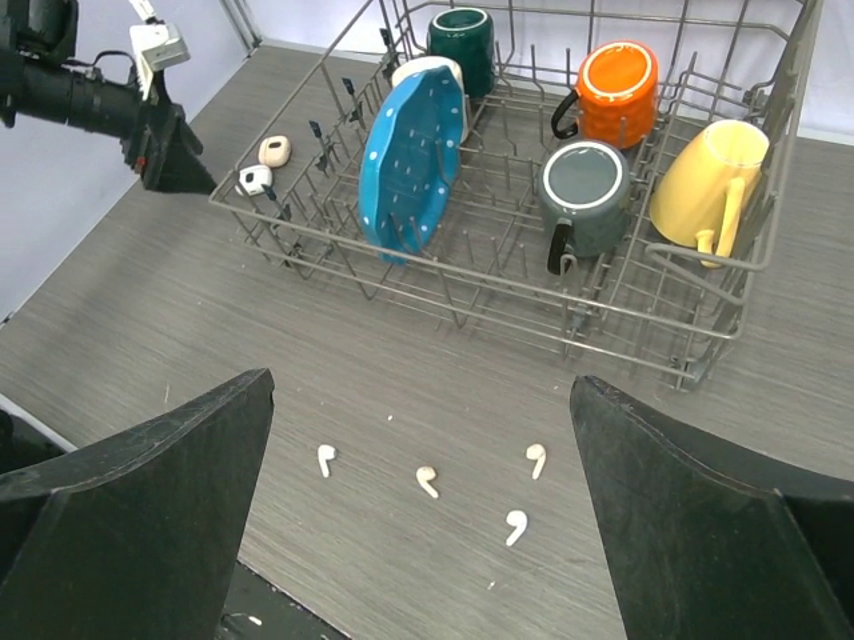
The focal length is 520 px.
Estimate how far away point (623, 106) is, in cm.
54.9
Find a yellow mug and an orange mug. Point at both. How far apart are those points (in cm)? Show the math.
Yellow mug: at (701, 196), depth ≈ 46.6 cm
Orange mug: at (615, 92), depth ≈ 54.7 cm
Gap in the image plane ≈ 13.7 cm
Depth gap = 54.7 - 46.6 = 8.1 cm
Distance = √(gap in the image plane² + depth gap²) = √(13.7² + 8.1²) = 15.9 cm
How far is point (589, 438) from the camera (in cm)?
13.0
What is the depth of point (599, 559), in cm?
44.5
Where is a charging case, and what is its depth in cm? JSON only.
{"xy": [274, 152], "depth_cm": 75.6}
